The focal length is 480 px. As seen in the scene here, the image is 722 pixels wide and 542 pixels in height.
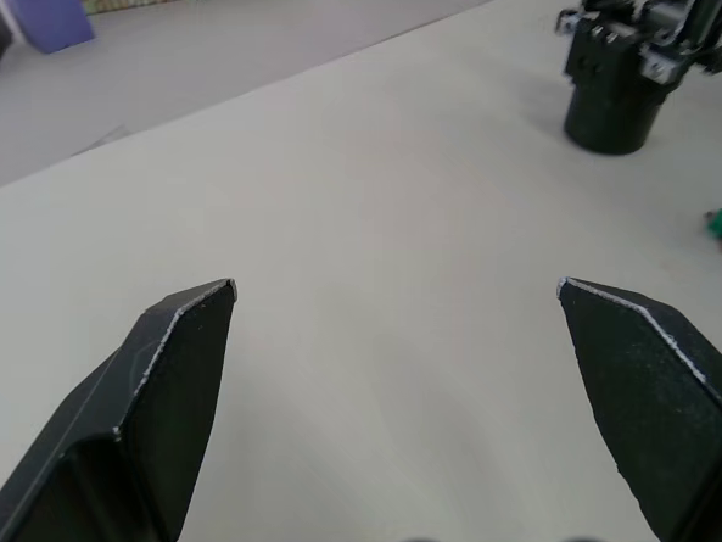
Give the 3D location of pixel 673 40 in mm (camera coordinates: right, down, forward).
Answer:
(150, -110, 225)

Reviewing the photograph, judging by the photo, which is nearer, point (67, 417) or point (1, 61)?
point (67, 417)

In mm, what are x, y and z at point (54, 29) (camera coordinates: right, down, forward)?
(-276, -217, 423)

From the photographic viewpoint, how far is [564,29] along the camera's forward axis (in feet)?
0.89

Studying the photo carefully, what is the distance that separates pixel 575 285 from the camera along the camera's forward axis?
0.10 meters

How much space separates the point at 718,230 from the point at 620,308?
19.5 cm

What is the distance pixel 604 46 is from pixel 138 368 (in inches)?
10.57

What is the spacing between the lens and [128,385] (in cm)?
6.2

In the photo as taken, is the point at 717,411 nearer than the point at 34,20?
Yes

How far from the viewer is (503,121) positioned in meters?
0.30

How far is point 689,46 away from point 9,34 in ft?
1.69

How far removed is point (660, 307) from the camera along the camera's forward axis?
0.07 metres

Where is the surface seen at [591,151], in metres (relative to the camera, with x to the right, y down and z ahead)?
(0.135, -0.070, 0.279)

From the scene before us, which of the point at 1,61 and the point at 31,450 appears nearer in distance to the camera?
the point at 31,450

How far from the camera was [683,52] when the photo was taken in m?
0.22

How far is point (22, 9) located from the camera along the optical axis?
391 millimetres

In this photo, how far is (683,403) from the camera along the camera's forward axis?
65 mm

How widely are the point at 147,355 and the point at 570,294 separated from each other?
8.1 cm

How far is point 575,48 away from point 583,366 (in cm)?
23.0

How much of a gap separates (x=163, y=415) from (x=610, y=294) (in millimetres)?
76

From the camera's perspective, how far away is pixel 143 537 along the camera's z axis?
0.213ft
